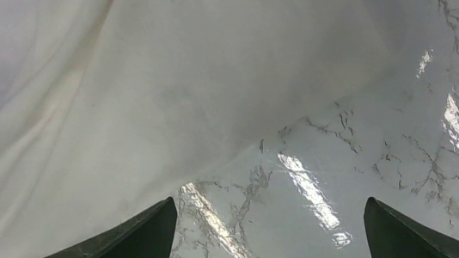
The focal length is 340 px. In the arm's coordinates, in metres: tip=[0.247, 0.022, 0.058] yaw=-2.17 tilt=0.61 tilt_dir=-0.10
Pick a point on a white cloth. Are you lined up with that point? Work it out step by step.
White cloth: pixel (148, 65)
Going straight down, the gripper lands at: (296, 171)
Offset right in the image ≈ -0.090 m
Offset up in the image ≈ 0.057 m
Image right, in the arm's axes = (cos(yaw), sin(yaw)) = (cos(-2.17), sin(-2.17)) = (-0.564, -0.826)
Image up, in the arm's axes = (-sin(yaw), cos(yaw)) = (0.826, -0.564)
Move = offset right · image right + offset up · image up = -0.090 · (-0.564, -0.826) + 0.057 · (0.826, -0.564) = (0.098, 0.042) m
New position = tip + move = (0.247, 0.022) + (0.098, 0.042) = (0.345, 0.064) m
Distance to move = √(0.098² + 0.042²) = 0.107 m
Lined up (within 0.02 m)? 0.107 ≥ 0.02, so no
